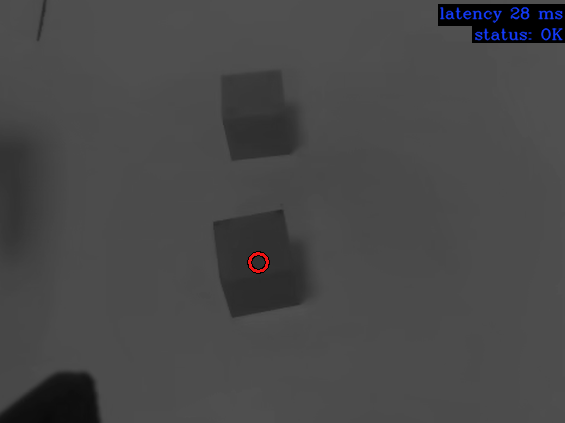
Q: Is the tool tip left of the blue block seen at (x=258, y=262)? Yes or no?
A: No.
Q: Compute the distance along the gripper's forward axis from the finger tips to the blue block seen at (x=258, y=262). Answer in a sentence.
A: Looking down the gripper's axis, the fingertips are behind the blue block seen at (x=258, y=262) by 0.205 metres.
